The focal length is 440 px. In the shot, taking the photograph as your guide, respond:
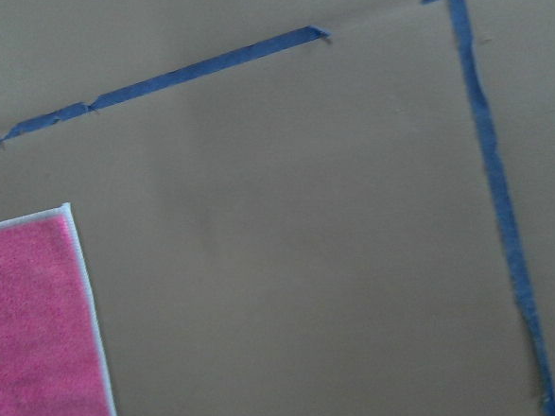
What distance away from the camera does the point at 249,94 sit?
301 millimetres

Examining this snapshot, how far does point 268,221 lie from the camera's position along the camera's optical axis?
11.78 inches

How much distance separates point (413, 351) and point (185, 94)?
0.232m

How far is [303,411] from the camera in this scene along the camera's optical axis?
0.294 m

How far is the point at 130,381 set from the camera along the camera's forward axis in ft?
1.087

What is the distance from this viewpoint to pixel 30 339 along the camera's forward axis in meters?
0.353

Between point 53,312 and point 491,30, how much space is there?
369 millimetres

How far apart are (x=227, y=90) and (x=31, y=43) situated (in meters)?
0.175

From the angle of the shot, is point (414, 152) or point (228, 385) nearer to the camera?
point (414, 152)

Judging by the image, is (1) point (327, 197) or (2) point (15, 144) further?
(2) point (15, 144)

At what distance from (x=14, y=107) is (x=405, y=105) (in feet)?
1.001

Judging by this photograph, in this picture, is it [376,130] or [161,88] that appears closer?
[376,130]

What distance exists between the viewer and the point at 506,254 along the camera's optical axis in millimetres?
258

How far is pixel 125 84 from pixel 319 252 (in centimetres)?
19.0

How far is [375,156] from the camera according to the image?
27.8 centimetres

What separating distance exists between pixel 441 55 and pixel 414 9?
0.033 meters

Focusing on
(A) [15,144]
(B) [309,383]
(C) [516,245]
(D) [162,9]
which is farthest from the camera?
(A) [15,144]

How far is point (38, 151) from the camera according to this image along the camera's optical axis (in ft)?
1.151

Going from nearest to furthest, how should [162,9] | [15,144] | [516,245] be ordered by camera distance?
[516,245] < [162,9] < [15,144]

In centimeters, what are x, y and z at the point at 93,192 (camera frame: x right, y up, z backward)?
(-14.2, 1.2, -33.7)

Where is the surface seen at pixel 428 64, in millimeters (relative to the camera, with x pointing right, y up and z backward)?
(93, 88, -268)

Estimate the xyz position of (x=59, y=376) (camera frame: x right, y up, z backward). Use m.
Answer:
(-0.173, -0.134, -0.346)

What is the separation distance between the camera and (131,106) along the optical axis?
0.327m
